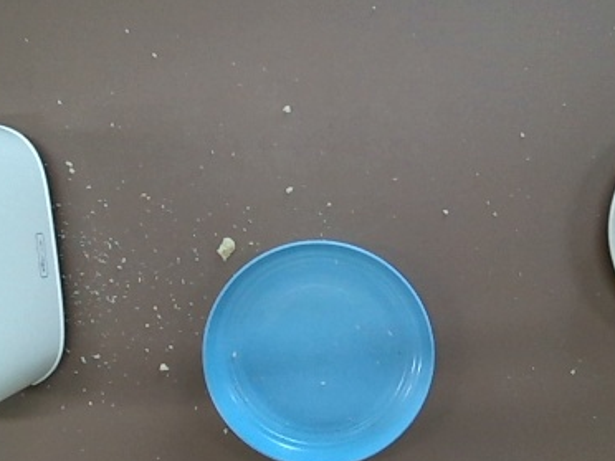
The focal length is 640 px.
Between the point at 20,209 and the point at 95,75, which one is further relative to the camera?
the point at 95,75

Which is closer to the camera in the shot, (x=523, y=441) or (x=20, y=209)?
(x=20, y=209)

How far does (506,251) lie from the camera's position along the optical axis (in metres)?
0.558

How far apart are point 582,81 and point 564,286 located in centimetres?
17.6

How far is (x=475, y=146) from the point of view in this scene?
1.825 feet

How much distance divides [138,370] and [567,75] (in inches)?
17.93

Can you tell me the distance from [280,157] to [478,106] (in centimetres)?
17.6

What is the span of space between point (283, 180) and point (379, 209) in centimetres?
8.7

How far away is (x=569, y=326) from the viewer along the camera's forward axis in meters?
0.558

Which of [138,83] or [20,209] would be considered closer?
[20,209]

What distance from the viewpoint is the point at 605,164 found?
1.814ft

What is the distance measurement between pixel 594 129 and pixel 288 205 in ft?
0.885

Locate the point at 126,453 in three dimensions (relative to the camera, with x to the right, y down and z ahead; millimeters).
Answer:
(-166, 204, 573)

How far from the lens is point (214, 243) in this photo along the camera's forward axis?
565 millimetres

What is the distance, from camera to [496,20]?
1.815 feet

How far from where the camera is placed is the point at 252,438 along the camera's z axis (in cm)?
54.7

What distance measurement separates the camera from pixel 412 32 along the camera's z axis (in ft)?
1.822

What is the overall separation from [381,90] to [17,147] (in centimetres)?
30.6

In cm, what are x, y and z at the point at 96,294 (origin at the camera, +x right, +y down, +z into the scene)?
(-18.9, 5.8, 56.9)

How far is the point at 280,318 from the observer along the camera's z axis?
558 millimetres

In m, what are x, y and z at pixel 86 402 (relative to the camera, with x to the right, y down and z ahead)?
(-0.201, 0.156, 0.572)
